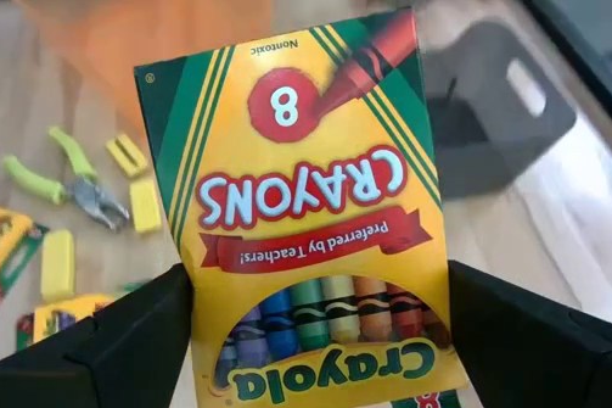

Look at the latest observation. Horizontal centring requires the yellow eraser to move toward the right.
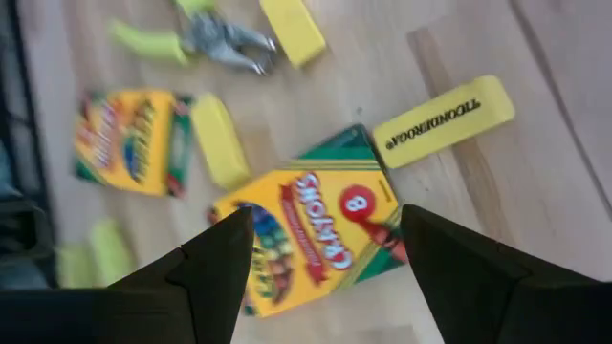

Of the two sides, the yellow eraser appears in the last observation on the right.
